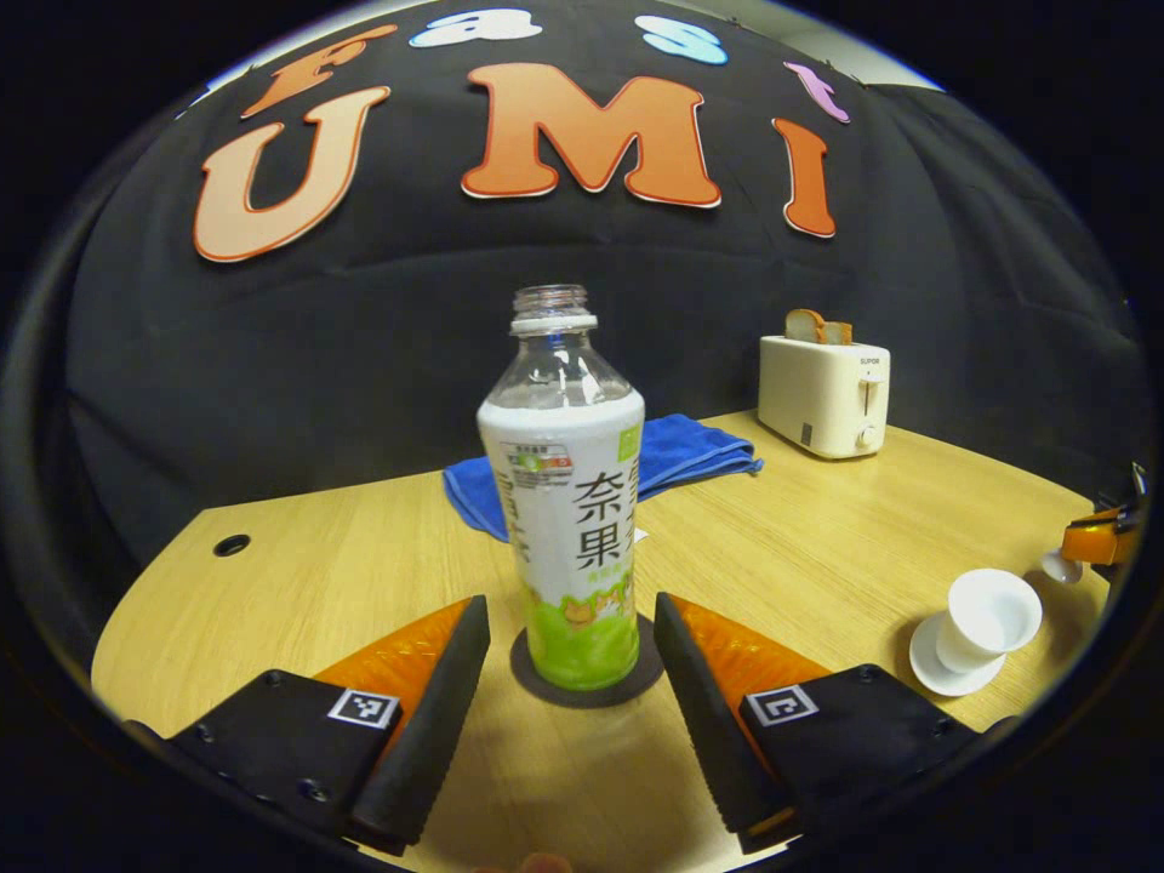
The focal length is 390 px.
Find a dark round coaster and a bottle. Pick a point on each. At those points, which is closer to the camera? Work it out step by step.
Dark round coaster: pixel (645, 674), depth ≈ 17.7 cm
Bottle: pixel (559, 416), depth ≈ 11.4 cm
Comparison: 11.4 < 17.7
Answer: bottle
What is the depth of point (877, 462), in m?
0.392
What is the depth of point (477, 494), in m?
0.400
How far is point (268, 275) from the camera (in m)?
0.314
